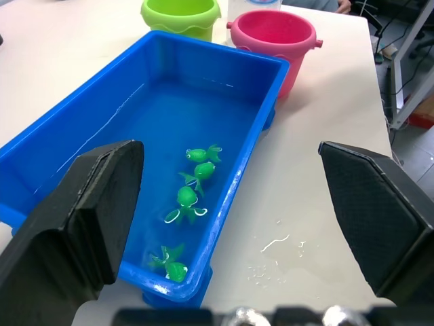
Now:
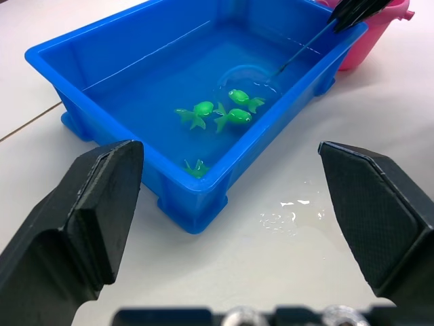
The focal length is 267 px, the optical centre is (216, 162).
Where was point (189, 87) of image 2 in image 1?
hidden
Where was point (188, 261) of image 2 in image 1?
out of view
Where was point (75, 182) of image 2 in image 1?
on the gripper
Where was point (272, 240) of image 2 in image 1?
[265, 296]
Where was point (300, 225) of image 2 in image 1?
[287, 269]
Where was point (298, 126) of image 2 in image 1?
[255, 166]
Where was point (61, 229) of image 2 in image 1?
on the gripper
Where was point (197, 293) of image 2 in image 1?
out of view
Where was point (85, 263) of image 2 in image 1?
on the gripper
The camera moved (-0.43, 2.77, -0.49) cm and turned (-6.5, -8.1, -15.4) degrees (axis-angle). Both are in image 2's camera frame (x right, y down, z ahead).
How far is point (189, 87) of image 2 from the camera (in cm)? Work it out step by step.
Match in image 1: hidden, so can't triangulate
Depth by eye: about 29.4 cm
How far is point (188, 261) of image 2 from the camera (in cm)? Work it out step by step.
Match in image 1: out of view, so can't triangulate
Depth by eye: about 20.1 cm
